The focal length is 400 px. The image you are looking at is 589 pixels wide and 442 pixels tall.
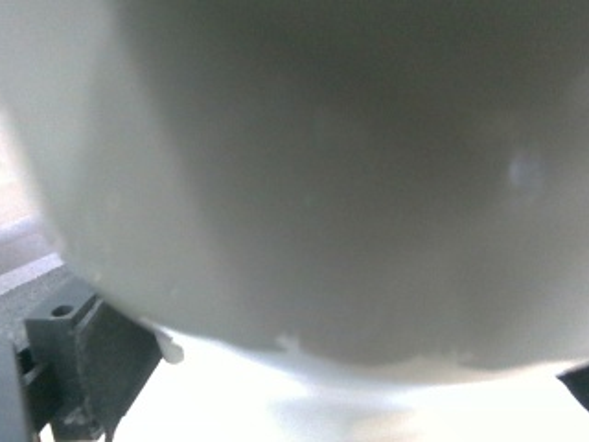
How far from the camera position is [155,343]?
8.6 centimetres

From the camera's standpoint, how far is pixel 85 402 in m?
0.07

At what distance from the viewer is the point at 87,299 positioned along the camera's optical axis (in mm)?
72

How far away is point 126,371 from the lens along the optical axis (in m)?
0.08

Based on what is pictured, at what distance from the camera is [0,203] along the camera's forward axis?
4.331ft

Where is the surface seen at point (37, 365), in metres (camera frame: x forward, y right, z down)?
(0.068, -0.044, 0.025)

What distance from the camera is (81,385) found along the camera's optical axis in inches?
2.69

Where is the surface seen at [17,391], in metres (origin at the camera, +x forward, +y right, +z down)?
(0.056, -0.039, 0.024)

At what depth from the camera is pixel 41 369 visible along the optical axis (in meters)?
0.07

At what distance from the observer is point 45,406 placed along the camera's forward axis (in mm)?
67

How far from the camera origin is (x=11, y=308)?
1353 millimetres
